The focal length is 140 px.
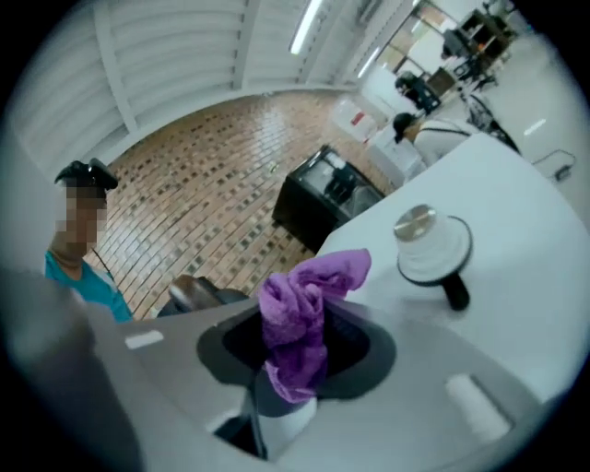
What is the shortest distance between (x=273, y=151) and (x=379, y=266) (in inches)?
47.88

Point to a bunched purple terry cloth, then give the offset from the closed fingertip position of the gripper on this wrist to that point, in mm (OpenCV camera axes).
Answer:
[302, 309], offset (11, 2, -17)

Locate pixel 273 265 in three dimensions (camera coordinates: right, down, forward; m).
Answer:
(-0.138, 0.205, 0.793)

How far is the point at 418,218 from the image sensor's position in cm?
10.7

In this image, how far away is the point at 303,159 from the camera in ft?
3.90

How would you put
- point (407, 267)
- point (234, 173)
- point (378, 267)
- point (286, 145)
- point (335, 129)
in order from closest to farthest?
1. point (407, 267)
2. point (378, 267)
3. point (234, 173)
4. point (286, 145)
5. point (335, 129)

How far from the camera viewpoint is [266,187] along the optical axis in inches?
37.67

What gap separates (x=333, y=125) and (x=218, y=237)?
2.04 metres

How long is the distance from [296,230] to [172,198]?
2.691ft

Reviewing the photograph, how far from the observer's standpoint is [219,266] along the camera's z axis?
2.258ft

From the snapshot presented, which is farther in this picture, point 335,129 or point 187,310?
point 335,129

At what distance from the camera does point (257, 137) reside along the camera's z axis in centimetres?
109.8

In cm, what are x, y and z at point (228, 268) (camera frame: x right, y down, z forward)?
(-37.6, 20.7, 70.0)

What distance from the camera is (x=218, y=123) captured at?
1.01 metres

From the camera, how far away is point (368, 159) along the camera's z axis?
1.64m

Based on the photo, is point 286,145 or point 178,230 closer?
point 178,230

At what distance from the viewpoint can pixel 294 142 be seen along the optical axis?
123.6cm

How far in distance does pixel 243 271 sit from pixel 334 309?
0.74 m
